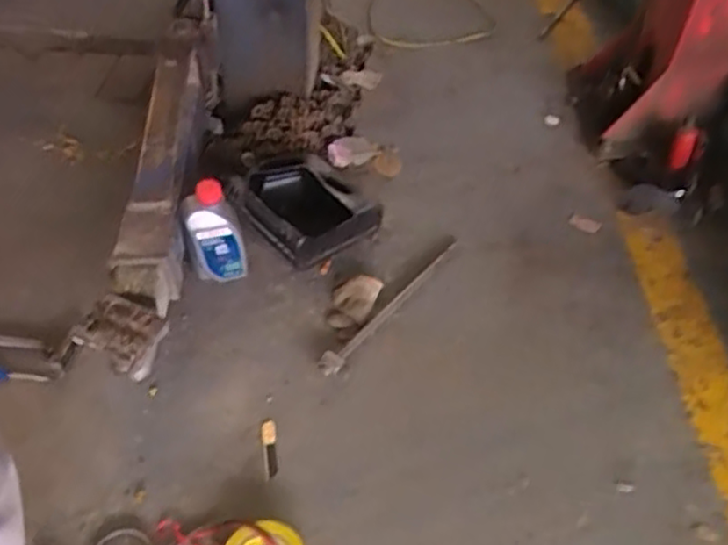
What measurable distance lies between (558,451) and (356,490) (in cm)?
34.1

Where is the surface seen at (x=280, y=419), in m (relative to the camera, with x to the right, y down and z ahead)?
(-0.136, 0.239, 1.138)

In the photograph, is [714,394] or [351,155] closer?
[714,394]

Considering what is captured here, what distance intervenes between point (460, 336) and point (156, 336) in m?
0.554

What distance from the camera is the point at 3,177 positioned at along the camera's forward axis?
5.264ft

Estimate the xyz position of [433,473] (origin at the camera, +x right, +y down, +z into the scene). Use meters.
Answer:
(0.110, 0.320, 1.110)

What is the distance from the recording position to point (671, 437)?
1.160 m

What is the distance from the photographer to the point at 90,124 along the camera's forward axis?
62.28 inches

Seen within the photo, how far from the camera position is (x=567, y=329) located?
1.336 metres

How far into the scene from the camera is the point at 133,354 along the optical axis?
3.296ft

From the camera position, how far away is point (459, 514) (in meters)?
1.058

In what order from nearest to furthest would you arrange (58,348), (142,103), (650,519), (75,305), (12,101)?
(650,519) < (58,348) < (75,305) < (142,103) < (12,101)

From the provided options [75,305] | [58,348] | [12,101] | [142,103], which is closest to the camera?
[58,348]

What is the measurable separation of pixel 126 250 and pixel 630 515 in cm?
90.4

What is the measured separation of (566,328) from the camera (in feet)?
4.383

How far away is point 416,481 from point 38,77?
1.410 m

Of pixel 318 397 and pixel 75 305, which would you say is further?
pixel 75 305

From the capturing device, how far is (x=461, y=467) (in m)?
1.130

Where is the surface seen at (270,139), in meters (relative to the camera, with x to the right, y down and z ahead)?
(-0.206, -0.295, 1.542)

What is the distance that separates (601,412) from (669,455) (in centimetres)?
13.0

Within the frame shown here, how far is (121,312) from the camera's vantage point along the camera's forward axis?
104.1cm

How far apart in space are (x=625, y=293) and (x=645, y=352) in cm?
12.4
